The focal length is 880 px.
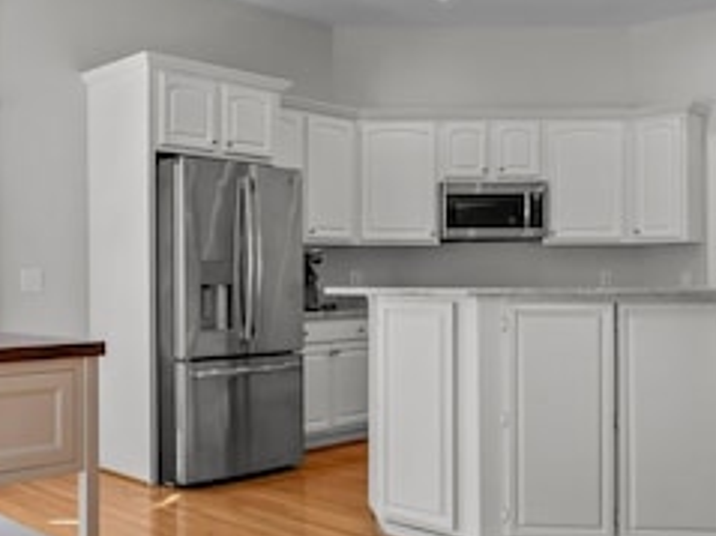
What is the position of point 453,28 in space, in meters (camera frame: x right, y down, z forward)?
(0.69, -1.85, 7.05)

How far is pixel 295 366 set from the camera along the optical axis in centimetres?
531

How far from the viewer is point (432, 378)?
3.67m

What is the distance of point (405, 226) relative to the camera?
21.7ft

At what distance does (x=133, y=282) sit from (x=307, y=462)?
1.60 m

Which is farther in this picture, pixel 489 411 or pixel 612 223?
pixel 612 223

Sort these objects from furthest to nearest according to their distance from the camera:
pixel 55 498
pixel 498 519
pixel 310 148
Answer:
1. pixel 310 148
2. pixel 55 498
3. pixel 498 519

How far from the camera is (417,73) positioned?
277 inches

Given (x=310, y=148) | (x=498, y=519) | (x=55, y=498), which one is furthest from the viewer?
(x=310, y=148)

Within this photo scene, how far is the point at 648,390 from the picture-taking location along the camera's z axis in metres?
3.55

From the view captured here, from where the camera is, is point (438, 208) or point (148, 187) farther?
point (438, 208)

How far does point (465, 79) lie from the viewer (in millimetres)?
7065

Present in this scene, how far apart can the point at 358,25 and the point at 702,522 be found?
458cm

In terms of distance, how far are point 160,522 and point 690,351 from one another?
92.9 inches

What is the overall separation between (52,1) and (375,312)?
108 inches

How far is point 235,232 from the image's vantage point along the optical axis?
497cm

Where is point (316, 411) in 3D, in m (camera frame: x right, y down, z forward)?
(-0.31, 0.94, 5.80)

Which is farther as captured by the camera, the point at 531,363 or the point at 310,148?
the point at 310,148

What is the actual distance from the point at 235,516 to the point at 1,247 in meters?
1.97

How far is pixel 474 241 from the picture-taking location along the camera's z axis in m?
6.94

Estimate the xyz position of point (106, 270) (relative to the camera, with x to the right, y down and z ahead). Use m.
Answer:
(-1.47, 0.02, 4.94)

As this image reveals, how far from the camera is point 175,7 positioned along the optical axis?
5675mm

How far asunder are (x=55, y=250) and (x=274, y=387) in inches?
59.6
